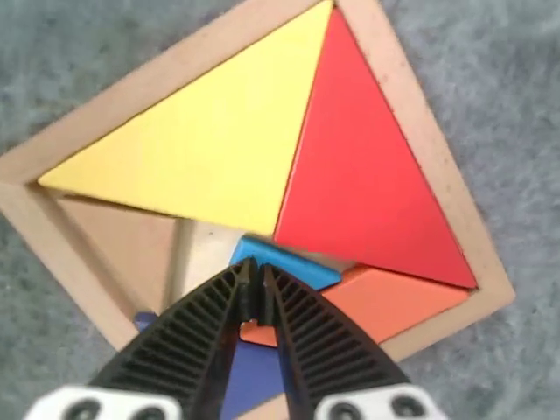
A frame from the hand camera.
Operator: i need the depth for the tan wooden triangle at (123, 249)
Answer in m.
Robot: 0.123
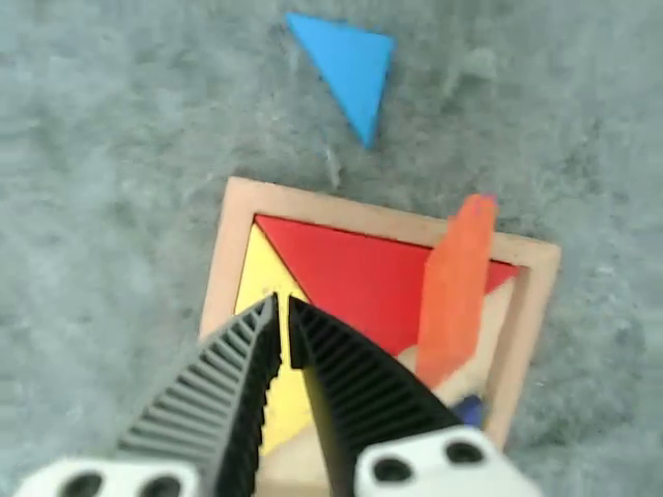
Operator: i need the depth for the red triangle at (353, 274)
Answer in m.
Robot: 0.161
